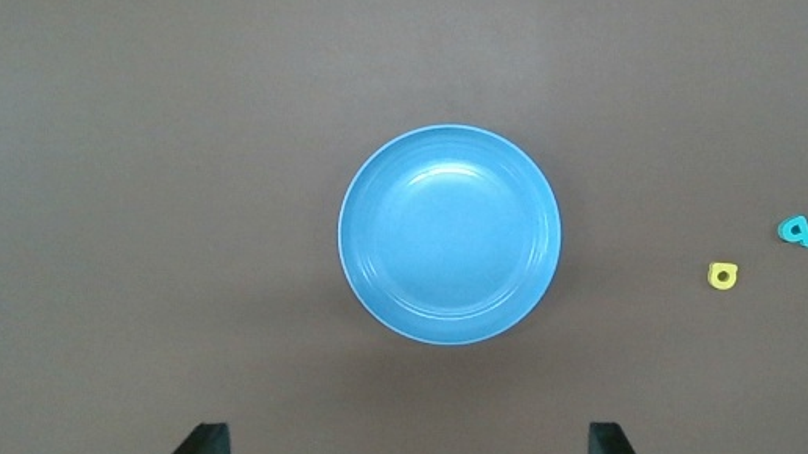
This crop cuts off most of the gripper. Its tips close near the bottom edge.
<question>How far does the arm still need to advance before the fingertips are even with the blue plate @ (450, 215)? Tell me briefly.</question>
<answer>About 395 mm, forward only.</answer>
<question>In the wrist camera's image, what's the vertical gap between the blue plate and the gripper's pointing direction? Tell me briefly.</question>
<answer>Shift 20 mm up to line up.</answer>
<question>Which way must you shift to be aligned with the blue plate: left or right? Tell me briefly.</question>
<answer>From what I can see, right.</answer>
